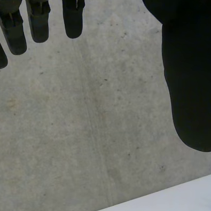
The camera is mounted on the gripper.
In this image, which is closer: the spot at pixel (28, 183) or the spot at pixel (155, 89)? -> The spot at pixel (28, 183) is in front.
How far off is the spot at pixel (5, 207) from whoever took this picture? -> The camera is 60.6 cm from the spot at pixel (5, 207).
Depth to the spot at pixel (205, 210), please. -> It's 59.7 cm away.
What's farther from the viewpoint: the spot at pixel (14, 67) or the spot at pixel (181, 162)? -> I think the spot at pixel (181, 162).
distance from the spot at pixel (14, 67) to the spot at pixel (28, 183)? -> The distance is about 37.7 cm.
